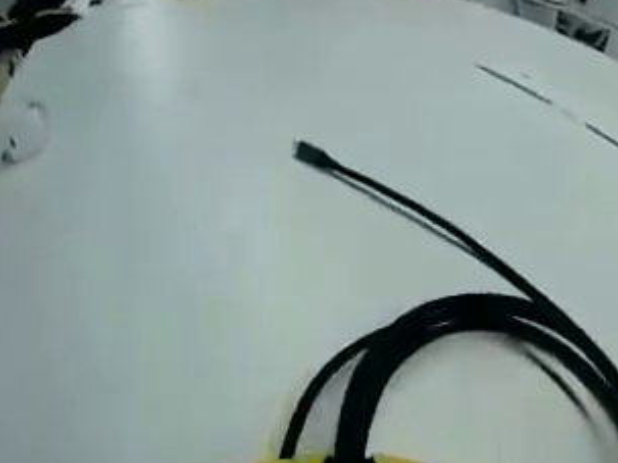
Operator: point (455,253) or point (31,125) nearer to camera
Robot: Looks like point (455,253).
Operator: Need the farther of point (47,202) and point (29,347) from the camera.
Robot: Point (47,202) is more distant.
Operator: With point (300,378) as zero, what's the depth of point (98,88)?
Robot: Around 0.256m, I think.
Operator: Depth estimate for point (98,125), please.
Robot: About 0.331m from the camera.
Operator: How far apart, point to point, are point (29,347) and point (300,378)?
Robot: Best guess: 0.123m.
